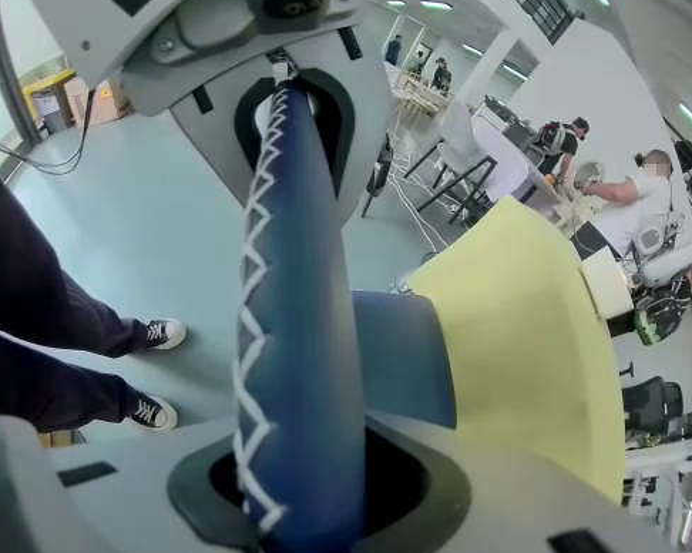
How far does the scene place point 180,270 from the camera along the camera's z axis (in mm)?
810

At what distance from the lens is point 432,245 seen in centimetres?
152.6

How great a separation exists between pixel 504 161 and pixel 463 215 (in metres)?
0.689

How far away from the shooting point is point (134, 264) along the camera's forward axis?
2.418ft

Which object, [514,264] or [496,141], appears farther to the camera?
[496,141]

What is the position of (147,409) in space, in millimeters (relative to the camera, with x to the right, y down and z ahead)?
(-668, 436, 463)

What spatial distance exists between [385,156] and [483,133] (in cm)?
112.9

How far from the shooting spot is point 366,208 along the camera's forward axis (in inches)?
52.27

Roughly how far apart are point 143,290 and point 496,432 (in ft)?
4.359

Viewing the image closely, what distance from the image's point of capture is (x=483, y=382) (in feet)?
1.496

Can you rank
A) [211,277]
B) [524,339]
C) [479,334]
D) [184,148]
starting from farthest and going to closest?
1. [184,148]
2. [211,277]
3. [479,334]
4. [524,339]

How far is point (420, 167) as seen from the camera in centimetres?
214.7

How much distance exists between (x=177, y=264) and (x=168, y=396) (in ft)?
1.898

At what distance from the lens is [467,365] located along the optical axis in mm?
509

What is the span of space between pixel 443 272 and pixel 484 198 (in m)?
1.857

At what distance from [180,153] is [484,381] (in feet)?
6.549

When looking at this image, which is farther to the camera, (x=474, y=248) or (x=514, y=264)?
(x=474, y=248)

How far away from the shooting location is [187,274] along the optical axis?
0.813 meters

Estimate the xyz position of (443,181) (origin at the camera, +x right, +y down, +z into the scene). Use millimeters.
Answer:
(1007, -985, 2082)

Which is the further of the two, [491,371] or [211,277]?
[211,277]

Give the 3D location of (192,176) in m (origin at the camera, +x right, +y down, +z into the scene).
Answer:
(-0.928, -0.652, 1.098)

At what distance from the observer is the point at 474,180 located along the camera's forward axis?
1.385 metres

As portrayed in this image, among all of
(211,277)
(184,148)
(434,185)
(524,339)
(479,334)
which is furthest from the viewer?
(434,185)
